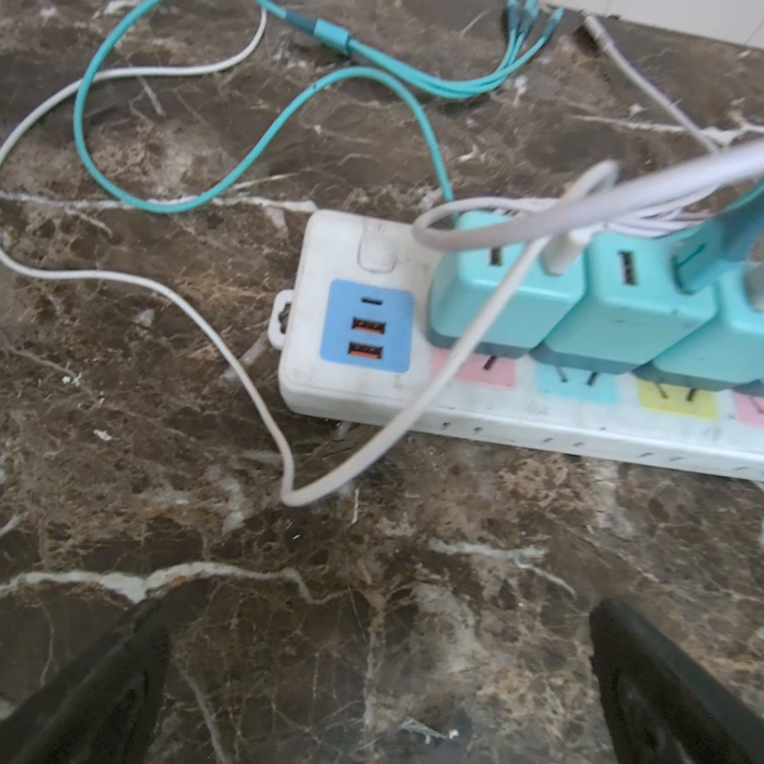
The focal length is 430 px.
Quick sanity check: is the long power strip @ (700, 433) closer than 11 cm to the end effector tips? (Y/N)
N
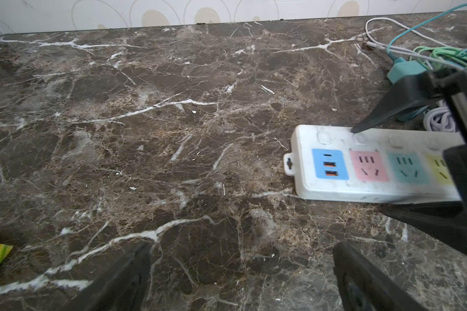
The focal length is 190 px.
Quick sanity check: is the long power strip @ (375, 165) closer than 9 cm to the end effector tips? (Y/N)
N
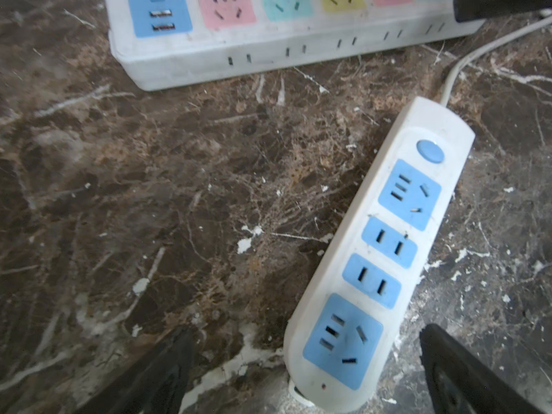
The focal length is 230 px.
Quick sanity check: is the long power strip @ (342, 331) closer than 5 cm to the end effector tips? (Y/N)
Y
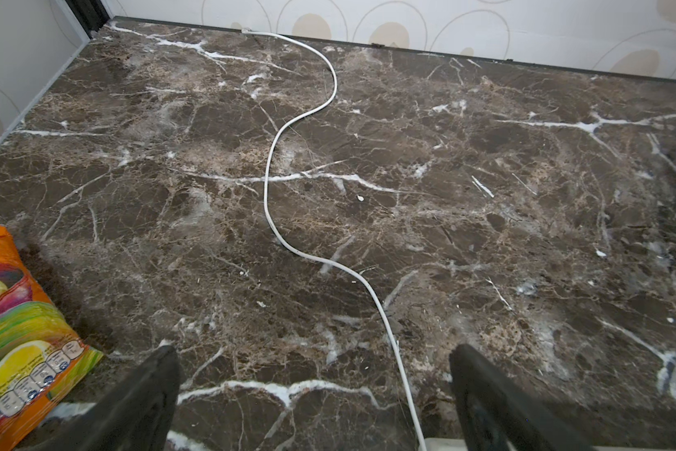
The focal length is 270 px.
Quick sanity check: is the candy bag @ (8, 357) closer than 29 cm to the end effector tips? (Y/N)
Y
